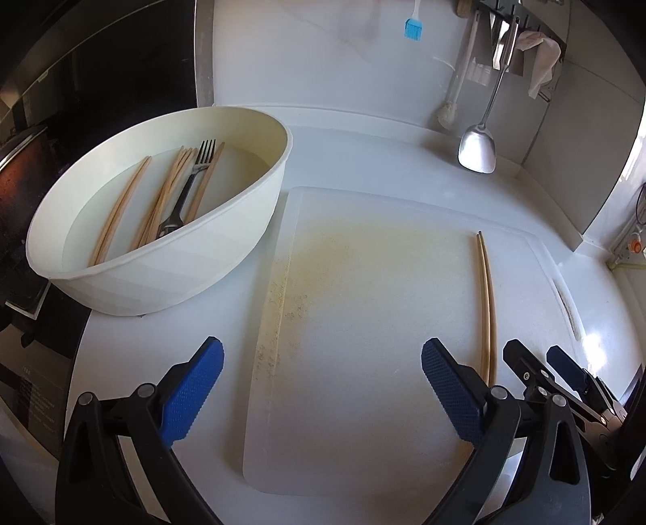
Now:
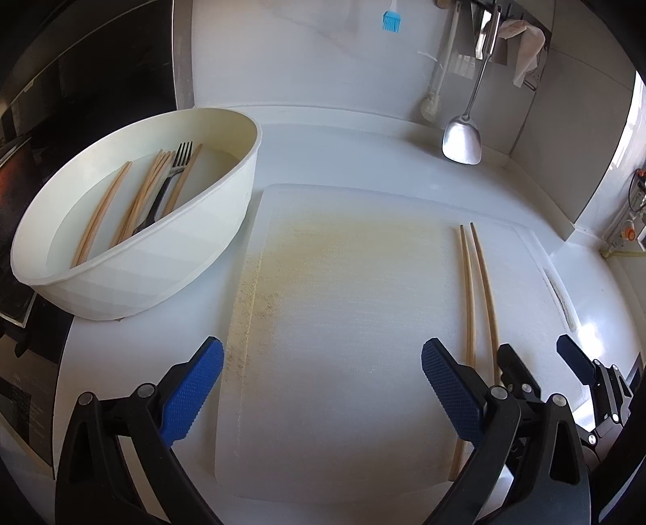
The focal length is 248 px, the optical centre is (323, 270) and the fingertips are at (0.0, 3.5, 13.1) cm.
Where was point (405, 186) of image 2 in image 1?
[423, 193]
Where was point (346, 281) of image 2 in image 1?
[371, 286]
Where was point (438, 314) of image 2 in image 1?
[455, 320]
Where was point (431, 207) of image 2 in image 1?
[448, 215]
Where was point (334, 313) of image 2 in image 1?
[360, 316]
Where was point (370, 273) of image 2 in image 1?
[393, 279]
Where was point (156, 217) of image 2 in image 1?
[181, 214]
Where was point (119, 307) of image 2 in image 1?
[145, 304]
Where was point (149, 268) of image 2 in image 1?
[180, 267]
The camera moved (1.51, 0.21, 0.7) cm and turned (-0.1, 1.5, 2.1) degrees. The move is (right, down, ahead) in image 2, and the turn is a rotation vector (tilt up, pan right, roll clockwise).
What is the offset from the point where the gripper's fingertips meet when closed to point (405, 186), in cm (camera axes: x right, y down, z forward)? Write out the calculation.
In image 1: (423, 193)
Lens distortion: small
With the camera's turn undone = (423, 193) rotated by (0.1, -1.5, -2.1) degrees = (413, 190)
Parallax in x = 413 - 405 = 8 px, too small to triangulate
Depth ≈ 29.8 cm
Right of the camera ≈ 10.8 cm
Down from the camera ≈ -10.9 cm
From the fingertips = (right, down, depth) - fingertips = (10.8, -10.9, 29.8) - (0.0, 3.5, 13.1) = (10.8, -14.4, 16.7) cm
Between the fingers? no
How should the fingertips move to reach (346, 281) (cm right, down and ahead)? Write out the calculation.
In image 1: (371, 286)
Lens distortion: small
With the camera's turn undone = (371, 286) rotated by (0.1, -1.5, -2.1) degrees = (365, 284)
Parallax in x = 365 - 346 = 19 px
Pixels from centre = 365 - 323 = 42 px
Depth = (focal length × move right - pixels from centre × move ahead) / parallax = (248 × 1.51 - 42 × 0.7) / 19 = (374.48 - 29.4) / 19 = 345.08 / 19 = 18.2 cm
Right of the camera = (x - centre x) × depth / focal length = (346 - 323) × 18.2 / 248 = 1.7 cm
Down from the camera = (y - centre y) × depth / focal length = (281 - 270) × 18.2 / 248 = 0.8 cm
From the fingertips = (right, down, depth) - fingertips = (1.7, 0.8, 18.2) - (0.0, 3.5, 13.1) = (1.7, -2.7, 5.1) cm
Between the fingers? no
